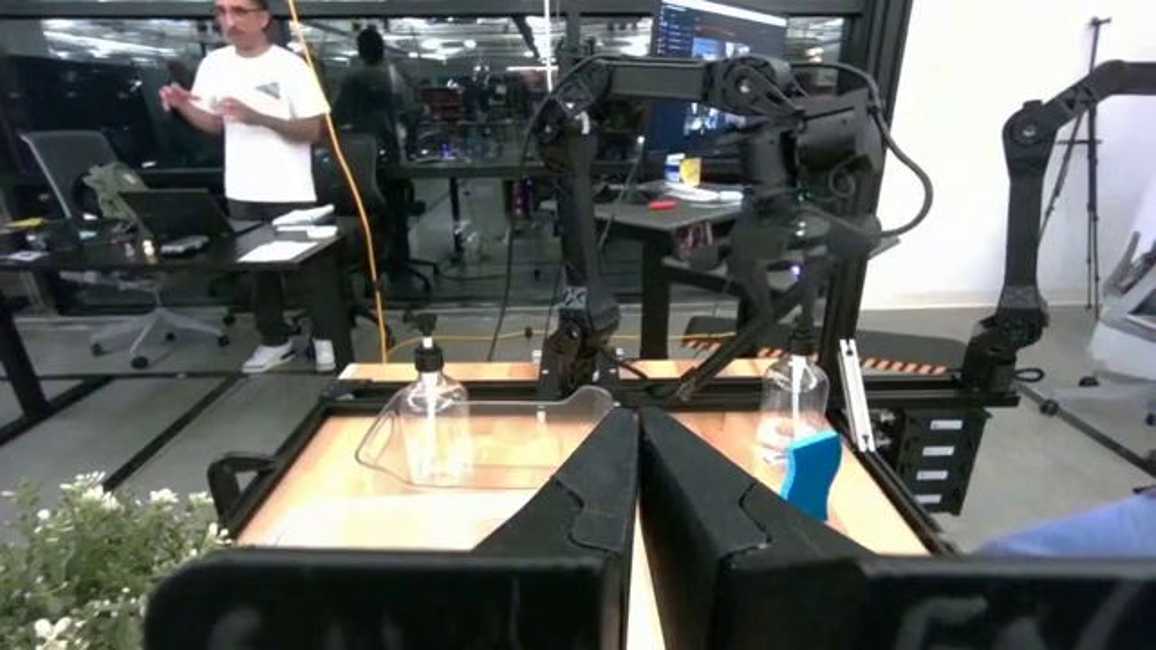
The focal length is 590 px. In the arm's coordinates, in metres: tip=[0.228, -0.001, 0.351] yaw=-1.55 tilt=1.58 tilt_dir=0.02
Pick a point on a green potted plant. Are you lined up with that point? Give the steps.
Green potted plant: at (98, 547)
Where the gripper would land if lowered vertically: below the image
Offset right in the image ≈ -0.281 m
Offset up in the image ≈ 0.167 m
Image right, in the arm's axes = (cos(yaw), sin(yaw)) = (cos(-1.55), sin(-1.55)) = (0.021, -1.000)
Image up, in the arm's axes = (-sin(yaw), cos(yaw)) = (1.000, 0.021)
Move = offset right × image right + offset up × image up = -0.281 × (0.021, -1.000) + 0.167 × (1.000, 0.021) = (0.161, 0.285) m
Goal = tip + move = (0.228, -0.001) + (0.161, 0.285) = (0.389, 0.284) m
Length of the move = √(0.161² + 0.285²) = 0.327 m
Lined up (within 0.02 m)? 0.327 ≥ 0.02, so no
